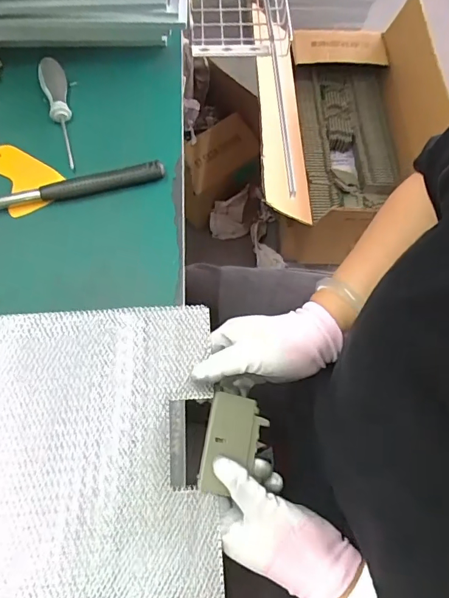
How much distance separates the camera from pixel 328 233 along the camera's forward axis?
938 millimetres

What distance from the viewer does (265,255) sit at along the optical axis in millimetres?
1226

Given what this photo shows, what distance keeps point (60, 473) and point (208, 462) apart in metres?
0.123

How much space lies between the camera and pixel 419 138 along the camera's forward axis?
44.76 inches

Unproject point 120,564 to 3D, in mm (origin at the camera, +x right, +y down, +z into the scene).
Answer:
(-81, 206, 350)

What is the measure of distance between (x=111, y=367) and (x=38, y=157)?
269 millimetres

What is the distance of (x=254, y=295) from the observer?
2.017ft

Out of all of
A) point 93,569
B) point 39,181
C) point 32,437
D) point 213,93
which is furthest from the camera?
point 213,93

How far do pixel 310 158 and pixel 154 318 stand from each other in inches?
30.54

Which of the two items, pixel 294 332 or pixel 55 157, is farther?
pixel 55 157

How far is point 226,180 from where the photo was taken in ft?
4.060

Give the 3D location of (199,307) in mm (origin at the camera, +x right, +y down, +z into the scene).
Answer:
(-24, 8, 440)

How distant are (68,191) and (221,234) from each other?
2.693ft

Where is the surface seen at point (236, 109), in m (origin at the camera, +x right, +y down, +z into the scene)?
(0.035, -0.535, 1.252)

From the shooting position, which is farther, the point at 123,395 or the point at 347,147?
the point at 347,147

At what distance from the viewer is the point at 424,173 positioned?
0.422m

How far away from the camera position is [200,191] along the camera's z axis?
3.928 feet

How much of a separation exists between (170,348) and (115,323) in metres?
0.059

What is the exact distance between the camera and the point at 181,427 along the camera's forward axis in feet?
1.320

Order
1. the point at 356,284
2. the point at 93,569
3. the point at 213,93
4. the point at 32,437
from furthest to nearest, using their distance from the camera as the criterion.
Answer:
the point at 213,93 > the point at 356,284 > the point at 32,437 > the point at 93,569

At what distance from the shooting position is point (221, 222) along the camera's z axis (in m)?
1.272

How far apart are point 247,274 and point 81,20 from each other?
368mm

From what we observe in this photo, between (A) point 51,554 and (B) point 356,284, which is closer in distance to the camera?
(A) point 51,554
